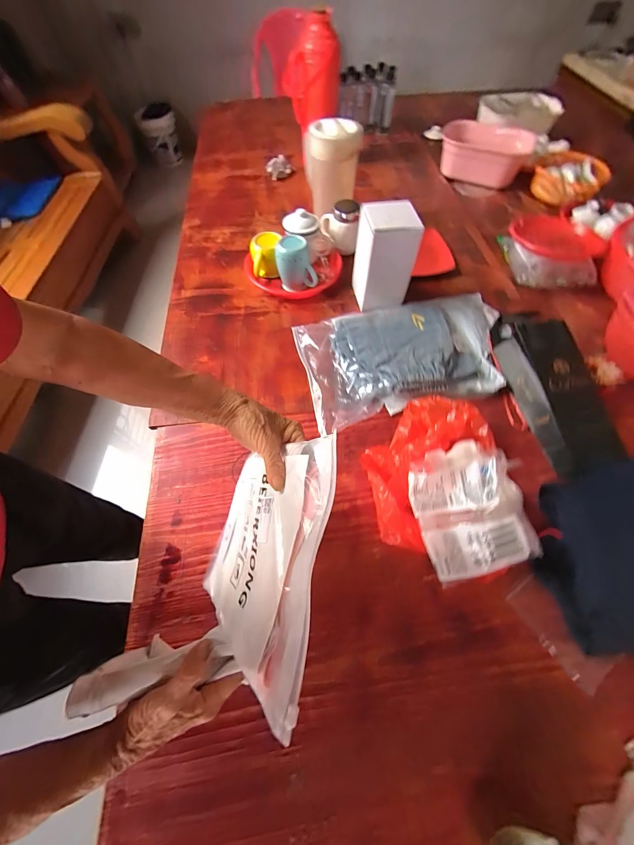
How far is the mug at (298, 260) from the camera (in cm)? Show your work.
Edge pixels: (286, 234), (302, 290)
Actual span ≈ 14.8 cm
Apparent span = √((302 - 286)² + (290 - 234)²) = 58 px
Focal length ≈ 310 px
Depth = focal length × actual span / apparent span = 310 × 14.8 / 58 = 79.1 cm
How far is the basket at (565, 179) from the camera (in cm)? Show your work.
Edge pixels: (530, 179), (610, 179)
Actual span ≈ 27.3 cm
Apparent span = 610 - 530 = 80 px
Depth = focal length × actual span / apparent span = 310 × 27.3 / 80 = 105.8 cm
